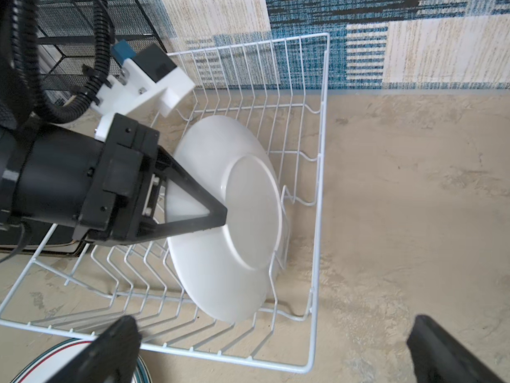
- Placing a thin print of this photo face down on a lightbox and looking down through the paper, which side would the dish rack near (94, 297) appear on: right or left?
= right
- Which side edge, right or left, could the dish rack near (94, 297) reach only after the longer sideways trip?
= right
